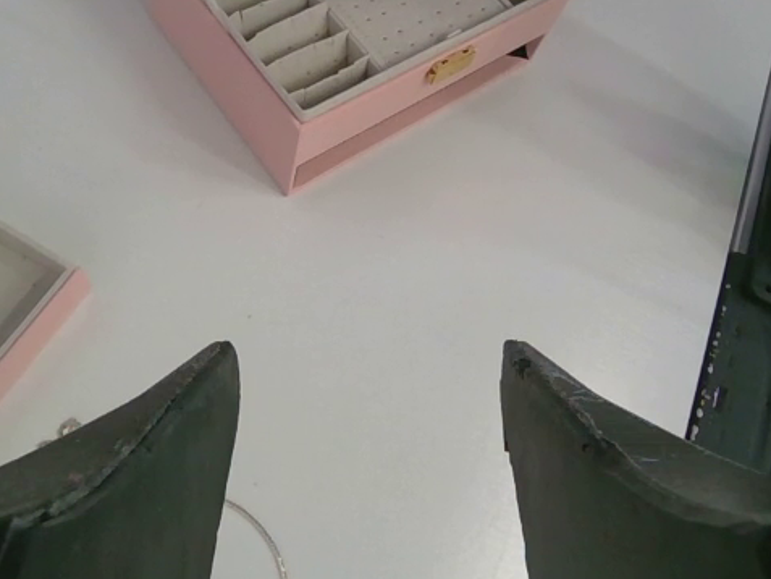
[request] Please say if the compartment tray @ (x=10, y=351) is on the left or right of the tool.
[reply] Left.
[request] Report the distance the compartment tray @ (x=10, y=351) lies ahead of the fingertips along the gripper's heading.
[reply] About 0.113m.
